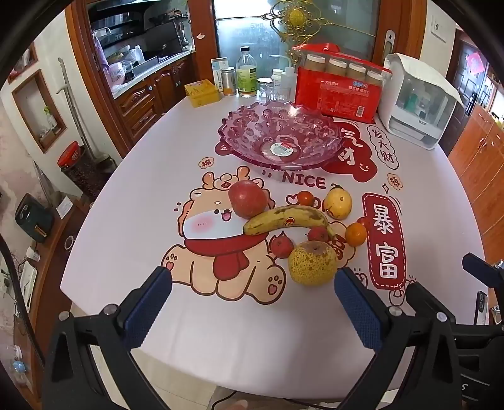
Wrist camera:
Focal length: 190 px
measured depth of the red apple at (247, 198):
30.0 cm
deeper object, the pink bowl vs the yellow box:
The yellow box
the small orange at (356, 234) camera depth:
28.5 cm
